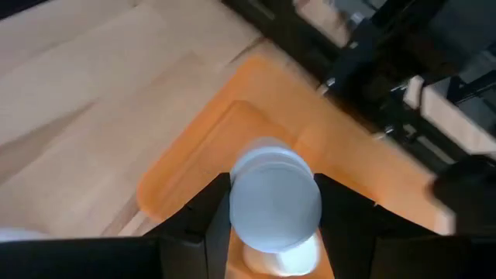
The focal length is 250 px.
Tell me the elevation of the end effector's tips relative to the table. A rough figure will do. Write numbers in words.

Fifteen centimetres

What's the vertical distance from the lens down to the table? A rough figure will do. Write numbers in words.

Twenty-four centimetres

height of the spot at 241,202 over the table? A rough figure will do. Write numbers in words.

Fifteen centimetres

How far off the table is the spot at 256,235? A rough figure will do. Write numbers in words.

Fifteen centimetres

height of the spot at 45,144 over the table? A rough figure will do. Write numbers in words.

Zero centimetres

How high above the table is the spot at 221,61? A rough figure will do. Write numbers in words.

Zero centimetres

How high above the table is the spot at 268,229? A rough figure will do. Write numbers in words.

Fifteen centimetres

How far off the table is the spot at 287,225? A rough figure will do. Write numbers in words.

Fifteen centimetres

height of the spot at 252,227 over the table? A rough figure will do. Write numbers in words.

Fifteen centimetres

